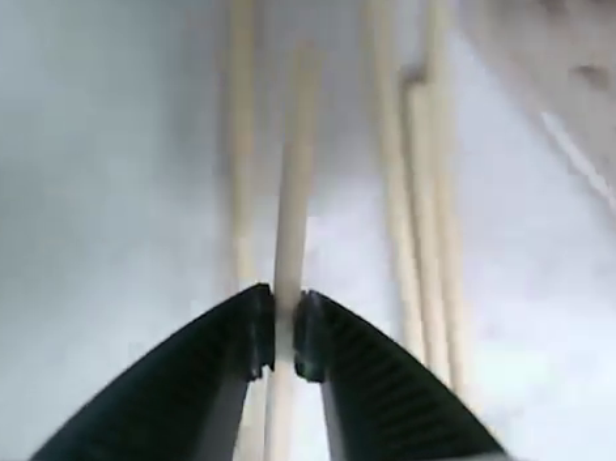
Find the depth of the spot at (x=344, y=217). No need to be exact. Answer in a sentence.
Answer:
The spot at (x=344, y=217) lies at roughly 15 centimeters from the camera.
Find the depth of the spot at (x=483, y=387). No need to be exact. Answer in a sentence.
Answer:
The spot at (x=483, y=387) lies at roughly 17 centimeters from the camera.
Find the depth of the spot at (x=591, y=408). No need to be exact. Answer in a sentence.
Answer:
The spot at (x=591, y=408) lies at roughly 17 centimeters from the camera.
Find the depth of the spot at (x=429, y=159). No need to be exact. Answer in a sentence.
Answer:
The spot at (x=429, y=159) lies at roughly 15 centimeters from the camera.
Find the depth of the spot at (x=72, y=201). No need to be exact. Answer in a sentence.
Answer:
The spot at (x=72, y=201) lies at roughly 15 centimeters from the camera.
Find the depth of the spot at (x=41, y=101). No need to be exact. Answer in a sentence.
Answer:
The spot at (x=41, y=101) lies at roughly 14 centimeters from the camera.
